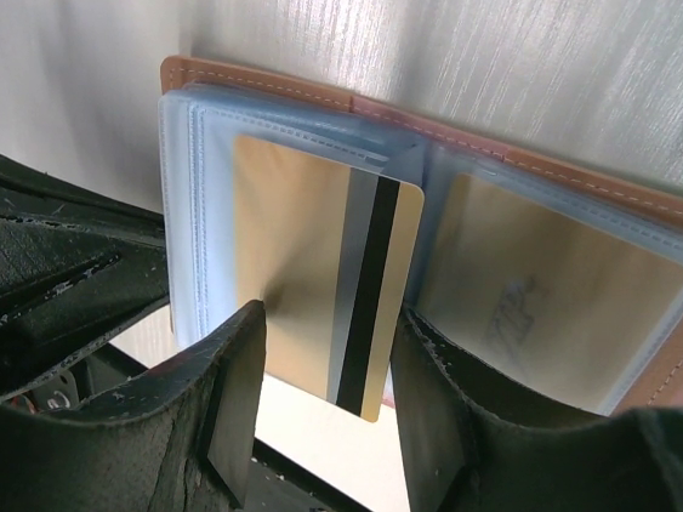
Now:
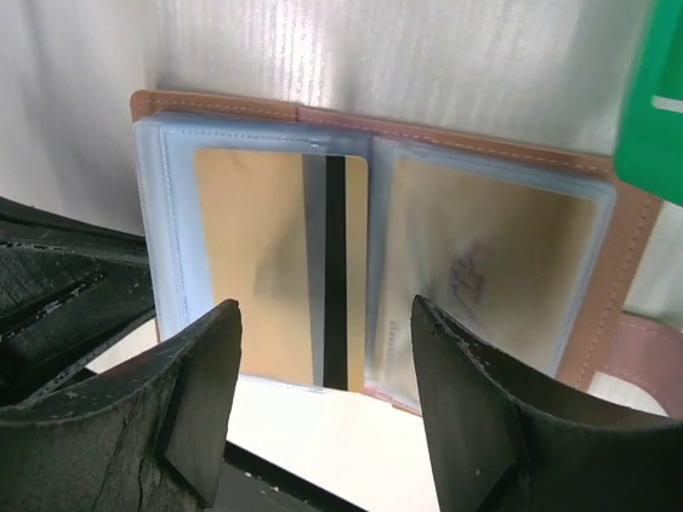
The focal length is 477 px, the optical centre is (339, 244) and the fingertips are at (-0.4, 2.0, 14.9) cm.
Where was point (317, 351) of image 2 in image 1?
[335, 366]
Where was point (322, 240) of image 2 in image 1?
[360, 253]
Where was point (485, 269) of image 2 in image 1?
[537, 310]
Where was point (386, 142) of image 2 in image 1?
[449, 152]
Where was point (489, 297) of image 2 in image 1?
[535, 338]
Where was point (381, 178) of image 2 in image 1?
[435, 194]
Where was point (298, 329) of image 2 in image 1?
[323, 339]
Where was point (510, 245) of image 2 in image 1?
[575, 289]
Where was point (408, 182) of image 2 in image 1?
[465, 202]
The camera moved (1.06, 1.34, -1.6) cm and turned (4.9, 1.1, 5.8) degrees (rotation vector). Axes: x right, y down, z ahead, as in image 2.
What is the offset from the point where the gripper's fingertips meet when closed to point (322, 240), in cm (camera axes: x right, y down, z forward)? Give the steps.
Match in image 1: (360, 253)
Lens distortion: small
Corrected for the turn = (360, 253) rotated by (-4.9, -1.1, -5.8) degrees = (354, 292)
Disparity in y = 292 − 240 = 52 px
Pixels from centre = 292 − 244 = 48 px
Depth = (focal length × move down − pixels from centre × move ahead) / disparity = (477 × 1.34 − 48 × (-1.6)) / 52 = (639.18 − (-76.8)) / 52 = 715.98 / 52 = 13.8 cm
Right of the camera = (x − centre x) × depth / focal length = (322 − 339) × 13.8 / 477 = -0.5 cm
Down from the camera = (y − centre y) × depth / focal length = (240 − 244) × 13.8 / 477 = -0.1 cm
From the fingertips = (right, down, depth) − fingertips = (-0.5, -0.1, 13.8) − (-0.4, 2.0, 14.9) = (-0.1, -2.1, -1.1) cm
Between the fingers? no
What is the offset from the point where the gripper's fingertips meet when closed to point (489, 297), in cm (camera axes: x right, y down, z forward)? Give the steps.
Match in image 1: (535, 338)
Lens distortion: small
Corrected for the turn = (535, 338) rotated by (-4.9, -1.1, -5.8) degrees = (539, 360)
Disparity in y = 360 − 297 = 63 px
Pixels from centre = 360 − 244 = 116 px
Depth = (focal length × move down − pixels from centre × move ahead) / disparity = (477 × 1.34 − 116 × (-1.6)) / 63 = (639.18 − (-185.6)) / 63 = 824.78 / 63 = 13.1 cm
Right of the camera = (x − centre x) × depth / focal length = (489 − 339) × 13.1 / 477 = 4.1 cm
Down from the camera = (y − centre y) × depth / focal length = (297 − 244) × 13.1 / 477 = 1.5 cm
From the fingertips = (right, down, depth) − fingertips = (4.1, 1.5, 13.1) − (-0.4, 2.0, 14.9) = (4.5, -0.5, -1.8) cm
Between the fingers? maybe
